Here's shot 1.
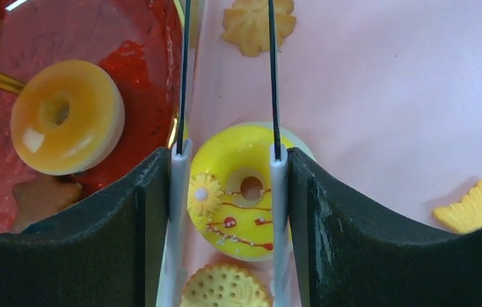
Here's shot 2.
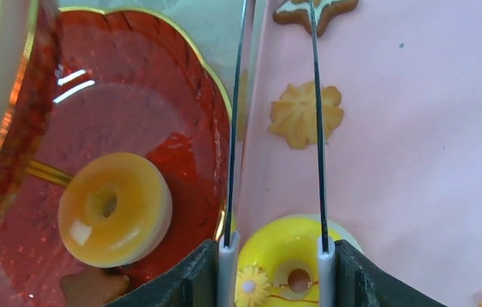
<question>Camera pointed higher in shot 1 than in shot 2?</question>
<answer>no</answer>
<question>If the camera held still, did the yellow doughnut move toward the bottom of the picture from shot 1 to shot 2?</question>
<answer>yes</answer>
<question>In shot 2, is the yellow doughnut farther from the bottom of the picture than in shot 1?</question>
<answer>no</answer>
